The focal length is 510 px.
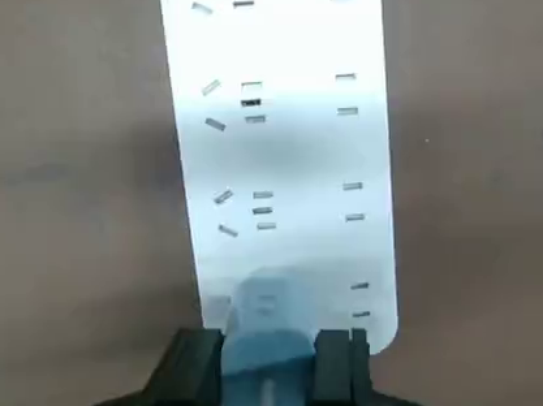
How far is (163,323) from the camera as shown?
0.229m

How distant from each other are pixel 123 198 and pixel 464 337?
0.168 meters

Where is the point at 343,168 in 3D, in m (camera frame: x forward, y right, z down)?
(0.195, 0.028, -0.013)

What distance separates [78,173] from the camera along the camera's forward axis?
0.214 metres

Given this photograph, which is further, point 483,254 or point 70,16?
point 483,254

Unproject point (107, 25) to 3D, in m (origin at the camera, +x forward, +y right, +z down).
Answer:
(0.201, -0.065, -0.070)

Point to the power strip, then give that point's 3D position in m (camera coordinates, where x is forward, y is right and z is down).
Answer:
[285,112], at (0.191, 0.006, -0.034)

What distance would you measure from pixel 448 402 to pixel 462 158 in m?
0.120

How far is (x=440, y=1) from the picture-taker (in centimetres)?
20.1

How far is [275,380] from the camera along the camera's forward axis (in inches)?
5.37

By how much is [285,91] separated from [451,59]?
7.4 cm

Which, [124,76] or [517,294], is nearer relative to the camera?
[124,76]

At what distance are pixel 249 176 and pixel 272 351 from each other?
0.078m

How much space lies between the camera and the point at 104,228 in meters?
0.219

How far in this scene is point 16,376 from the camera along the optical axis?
233 mm

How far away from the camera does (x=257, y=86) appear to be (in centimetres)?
18.9

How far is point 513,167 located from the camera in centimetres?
21.7

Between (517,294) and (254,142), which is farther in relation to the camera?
(517,294)
